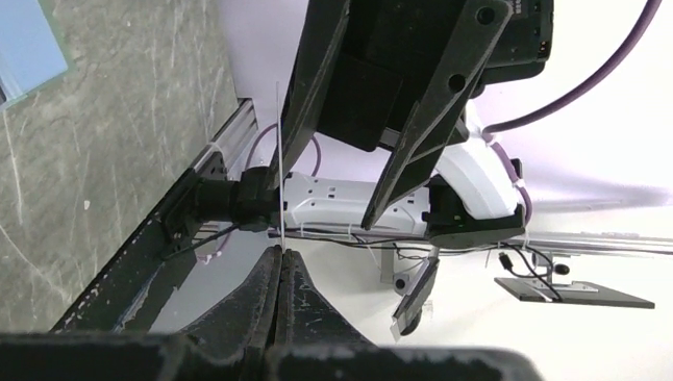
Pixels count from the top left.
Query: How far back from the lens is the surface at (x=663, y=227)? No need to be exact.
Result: ~102 centimeters
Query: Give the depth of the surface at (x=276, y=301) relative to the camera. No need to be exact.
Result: ~10 centimeters
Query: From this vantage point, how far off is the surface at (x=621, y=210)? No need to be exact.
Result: ~100 centimeters
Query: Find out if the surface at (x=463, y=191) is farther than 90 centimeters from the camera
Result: no
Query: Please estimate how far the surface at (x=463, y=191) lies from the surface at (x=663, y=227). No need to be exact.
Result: ~78 centimeters
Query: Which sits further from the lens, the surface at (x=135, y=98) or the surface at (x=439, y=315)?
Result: the surface at (x=439, y=315)
